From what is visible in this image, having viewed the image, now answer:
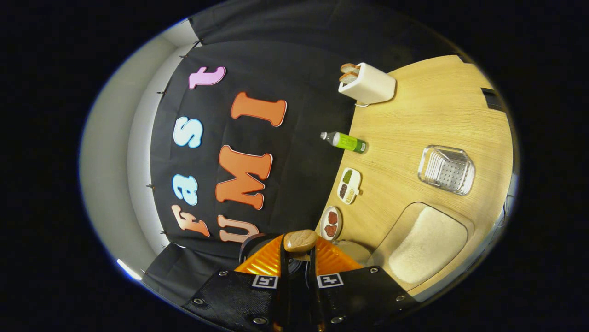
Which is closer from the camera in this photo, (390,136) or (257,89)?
(390,136)

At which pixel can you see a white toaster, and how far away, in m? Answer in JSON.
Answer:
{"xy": [368, 85], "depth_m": 0.369}

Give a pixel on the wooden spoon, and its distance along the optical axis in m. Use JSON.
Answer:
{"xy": [300, 240], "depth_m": 0.111}

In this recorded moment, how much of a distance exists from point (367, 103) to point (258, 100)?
0.561 meters

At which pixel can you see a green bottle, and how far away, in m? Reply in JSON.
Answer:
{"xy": [345, 141], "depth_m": 0.535}

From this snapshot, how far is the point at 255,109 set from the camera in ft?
2.349

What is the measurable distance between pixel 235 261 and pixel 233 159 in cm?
98.2

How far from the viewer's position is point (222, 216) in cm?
86.6

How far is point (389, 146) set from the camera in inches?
16.61

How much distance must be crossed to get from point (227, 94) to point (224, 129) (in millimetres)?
239

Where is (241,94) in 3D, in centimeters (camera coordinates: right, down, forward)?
(-30.1, -47.1, 68.3)

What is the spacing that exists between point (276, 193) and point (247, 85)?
73.5cm

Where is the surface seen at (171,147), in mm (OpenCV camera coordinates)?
(-824, -164, 713)

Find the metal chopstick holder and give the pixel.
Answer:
(446, 168)

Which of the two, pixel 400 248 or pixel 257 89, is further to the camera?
pixel 257 89

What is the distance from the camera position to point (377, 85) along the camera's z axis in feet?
1.186

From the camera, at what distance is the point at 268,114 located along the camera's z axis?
732mm

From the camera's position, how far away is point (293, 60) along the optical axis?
25.24 inches

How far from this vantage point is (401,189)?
34.1 centimetres

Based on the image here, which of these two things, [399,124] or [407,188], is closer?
[407,188]

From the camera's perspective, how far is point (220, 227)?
35.14 inches
